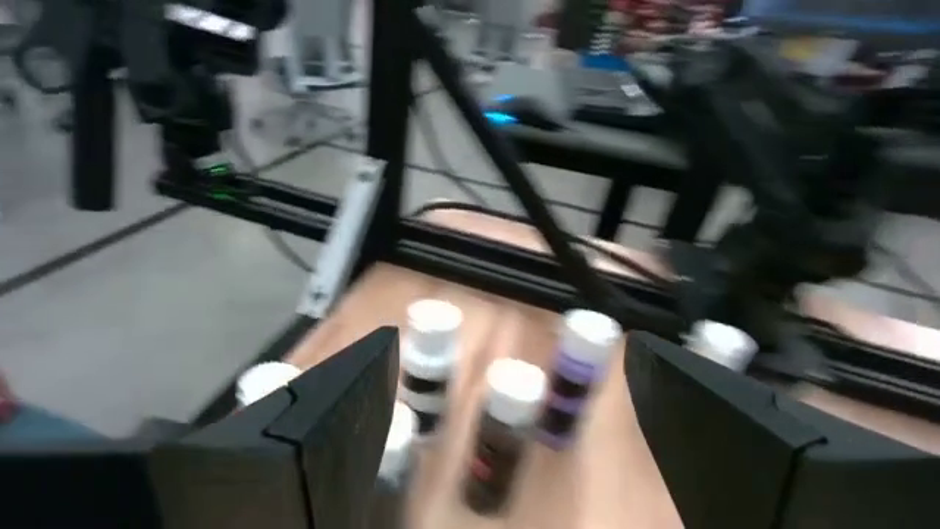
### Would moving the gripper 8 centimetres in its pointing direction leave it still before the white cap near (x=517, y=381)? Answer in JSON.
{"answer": true}

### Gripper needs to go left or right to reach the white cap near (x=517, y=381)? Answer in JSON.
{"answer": "right"}

